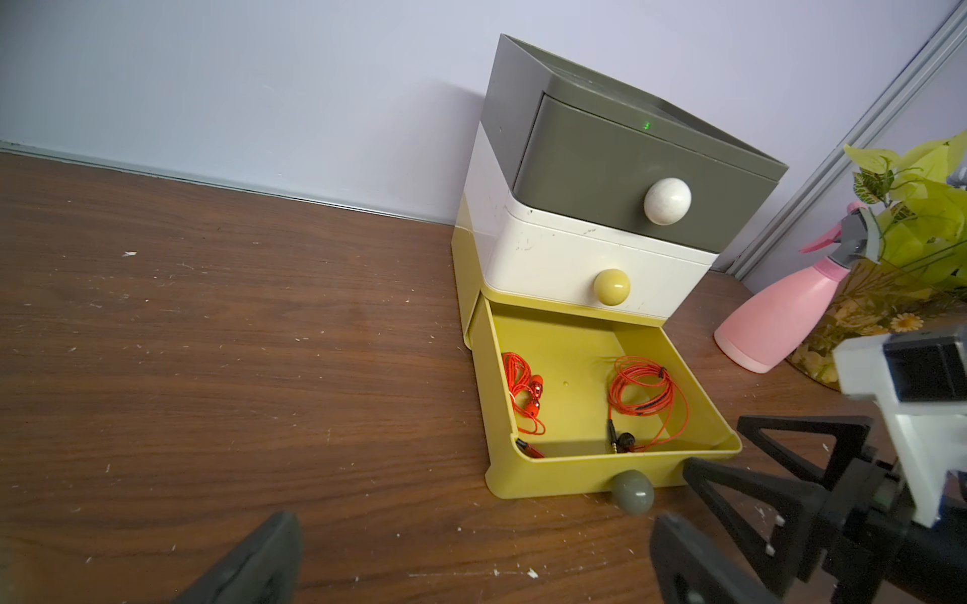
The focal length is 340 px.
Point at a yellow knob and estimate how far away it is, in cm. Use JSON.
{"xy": [612, 284], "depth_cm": 27.7}
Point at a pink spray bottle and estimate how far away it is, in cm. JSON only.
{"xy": [777, 317], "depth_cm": 43.9}
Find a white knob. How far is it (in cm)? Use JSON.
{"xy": [670, 194], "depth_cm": 23.0}
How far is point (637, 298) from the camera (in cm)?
31.8
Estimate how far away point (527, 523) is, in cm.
23.8
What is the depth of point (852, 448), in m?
0.242
